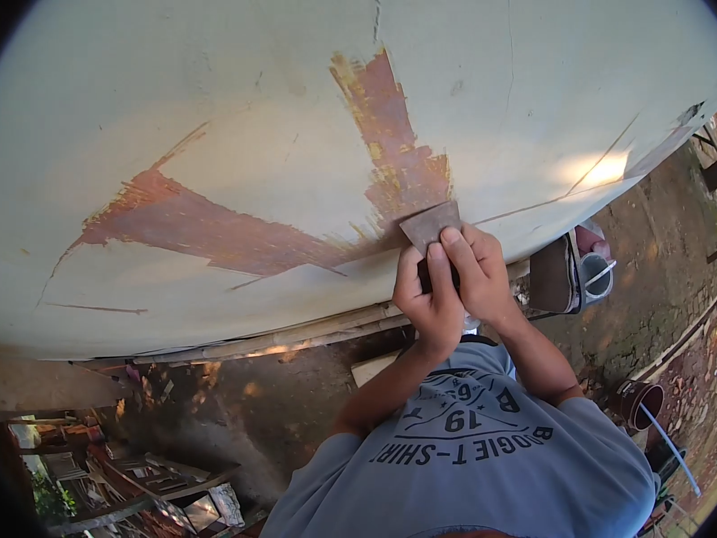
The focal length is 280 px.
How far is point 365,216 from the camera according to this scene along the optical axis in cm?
23.5

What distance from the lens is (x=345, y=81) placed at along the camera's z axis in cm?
8.9

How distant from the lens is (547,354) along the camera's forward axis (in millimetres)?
292

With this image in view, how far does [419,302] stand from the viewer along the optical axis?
0.273m

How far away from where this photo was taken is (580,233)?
964 mm

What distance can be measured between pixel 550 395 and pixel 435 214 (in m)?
0.316

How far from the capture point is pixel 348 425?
0.398m

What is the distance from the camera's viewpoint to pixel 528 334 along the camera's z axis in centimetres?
28.3

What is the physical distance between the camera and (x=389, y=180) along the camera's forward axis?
7.06 inches

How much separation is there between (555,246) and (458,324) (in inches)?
29.06

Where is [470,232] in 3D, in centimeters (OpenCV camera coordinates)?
(10.7, -3.5, 24.7)

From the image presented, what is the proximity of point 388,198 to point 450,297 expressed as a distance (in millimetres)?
118

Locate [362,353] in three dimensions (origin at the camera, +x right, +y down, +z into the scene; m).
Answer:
(0.022, 0.558, 1.759)

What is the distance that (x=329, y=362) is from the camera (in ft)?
5.834

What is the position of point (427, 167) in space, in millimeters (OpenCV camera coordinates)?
(46, -68, 173)
